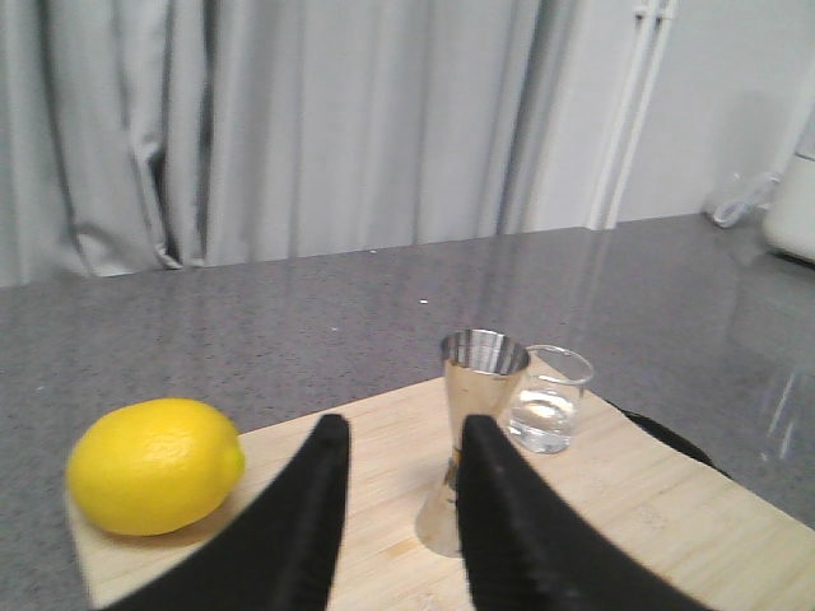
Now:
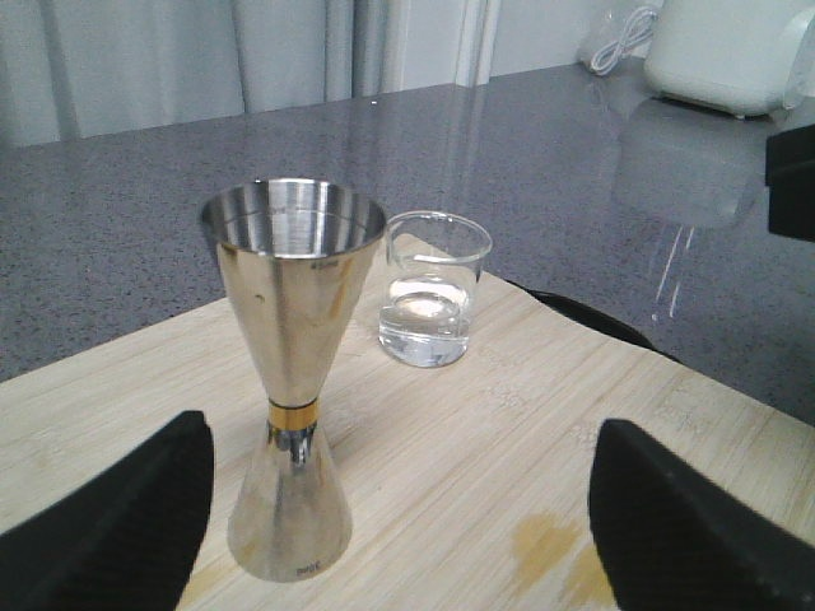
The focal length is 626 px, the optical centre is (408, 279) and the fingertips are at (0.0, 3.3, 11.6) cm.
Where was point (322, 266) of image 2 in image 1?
[497, 380]
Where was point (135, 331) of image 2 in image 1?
[353, 401]
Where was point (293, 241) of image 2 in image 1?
[479, 363]
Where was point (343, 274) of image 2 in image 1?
[505, 385]
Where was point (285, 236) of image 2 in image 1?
[476, 359]
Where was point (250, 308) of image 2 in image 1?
[457, 396]
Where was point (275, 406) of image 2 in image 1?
[457, 451]
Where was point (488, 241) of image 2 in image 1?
[591, 371]
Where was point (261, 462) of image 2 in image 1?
[442, 486]
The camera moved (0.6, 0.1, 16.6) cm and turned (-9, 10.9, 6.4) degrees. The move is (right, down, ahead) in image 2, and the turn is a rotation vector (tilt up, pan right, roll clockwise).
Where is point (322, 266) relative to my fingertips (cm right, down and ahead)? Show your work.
In image 1: (497, 380)
Lens distortion: small
With the camera's turn undone = (497, 380) rotated by (9, -10.9, -6.4) degrees = (382, 277)
Shift in x = 382 - 322 = 60 px
Pixels from centre = 382 - 408 = -26 px
Depth = (focal length · move right - pixels from centre · move ahead) / shift = (626 · 0.6 - (-26) · 16.6) / 60 = (375.6 - (-431.6)) / 60 = 807.2 / 60 = 13.5 cm
Right of the camera = (x - centre x) · depth / focal length = (322 - 408) · 13.5 / 626 = -1.9 cm
Down from the camera = (y - centre y) · depth / focal length = (266 - 279) · 13.5 / 626 = -0.3 cm
Offset = (right, down, depth) - fingertips = (-1.9, -0.3, 13.5) - (0.0, 3.3, 11.6) = (-1.9, -3.6, 1.9) cm
Between the fingers? no
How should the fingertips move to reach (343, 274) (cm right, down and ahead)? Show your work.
In image 1: (505, 385)
Lens distortion: small
With the camera's turn undone = (505, 385) rotated by (9, -10.9, -6.4) degrees = (390, 280)
Shift in x = 390 - 343 = 47 px
Pixels from centre = 390 - 408 = -18 px
Depth = (focal length · move right - pixels from centre · move ahead) / shift = (626 · 0.6 - (-18) · 16.6) / 47 = (375.6 - (-298.8)) / 47 = 674.4 / 47 = 14.3 cm
Right of the camera = (x - centre x) · depth / focal length = (343 - 408) · 14.3 / 626 = -1.5 cm
Down from the camera = (y - centre y) · depth / focal length = (274 - 279) · 14.3 / 626 = -0.1 cm
Offset = (right, down, depth) - fingertips = (-1.5, -0.1, 14.3) - (0.0, 3.3, 11.6) = (-1.5, -3.4, 2.7) cm
Between the fingers? no
